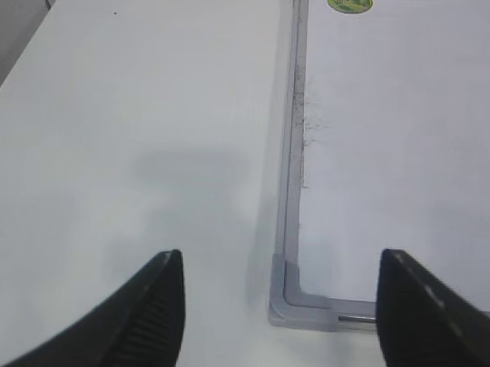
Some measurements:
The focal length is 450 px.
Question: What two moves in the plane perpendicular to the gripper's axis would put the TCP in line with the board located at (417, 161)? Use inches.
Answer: right: 4.7 inches, down: 2.4 inches

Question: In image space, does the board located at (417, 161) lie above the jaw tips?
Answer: yes

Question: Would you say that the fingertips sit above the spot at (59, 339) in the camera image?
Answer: yes

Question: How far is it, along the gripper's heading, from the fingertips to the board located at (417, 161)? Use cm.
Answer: 25.4 centimeters

